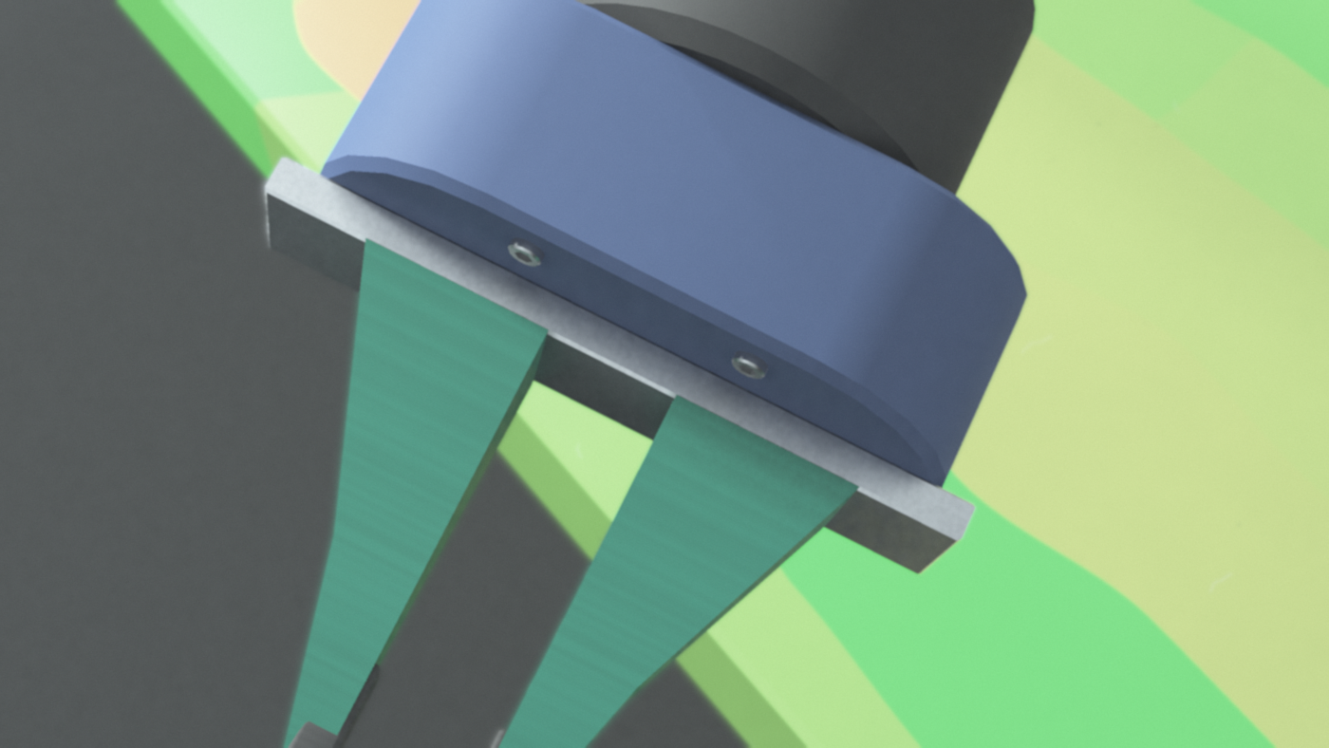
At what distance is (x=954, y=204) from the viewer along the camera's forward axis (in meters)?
0.308

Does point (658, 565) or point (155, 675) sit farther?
point (155, 675)

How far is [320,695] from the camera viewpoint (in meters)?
0.297

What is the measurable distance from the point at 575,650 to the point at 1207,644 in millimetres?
216

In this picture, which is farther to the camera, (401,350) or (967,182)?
(967,182)

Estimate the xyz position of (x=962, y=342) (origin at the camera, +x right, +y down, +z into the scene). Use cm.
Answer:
(4.1, -0.4, 30.8)

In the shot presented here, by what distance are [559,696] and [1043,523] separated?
0.713ft

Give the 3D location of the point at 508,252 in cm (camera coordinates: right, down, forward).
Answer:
(-2.2, -1.7, 30.8)

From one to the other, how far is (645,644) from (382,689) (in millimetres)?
997

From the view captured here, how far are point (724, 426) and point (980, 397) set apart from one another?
0.037m

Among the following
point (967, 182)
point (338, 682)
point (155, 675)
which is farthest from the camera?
point (155, 675)

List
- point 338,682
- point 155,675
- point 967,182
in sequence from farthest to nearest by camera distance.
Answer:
point 155,675, point 967,182, point 338,682

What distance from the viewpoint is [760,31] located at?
0.999 ft

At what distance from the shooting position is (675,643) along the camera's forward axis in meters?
0.303

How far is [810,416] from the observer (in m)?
0.311

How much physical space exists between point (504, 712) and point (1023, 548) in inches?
31.95

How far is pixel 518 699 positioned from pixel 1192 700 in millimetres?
838

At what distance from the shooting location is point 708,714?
1269mm

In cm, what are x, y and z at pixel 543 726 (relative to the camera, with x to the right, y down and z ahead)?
(-1.6, 4.7, 30.0)

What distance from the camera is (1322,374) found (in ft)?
1.710

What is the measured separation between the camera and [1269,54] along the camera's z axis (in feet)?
1.928

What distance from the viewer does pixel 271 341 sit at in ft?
4.704
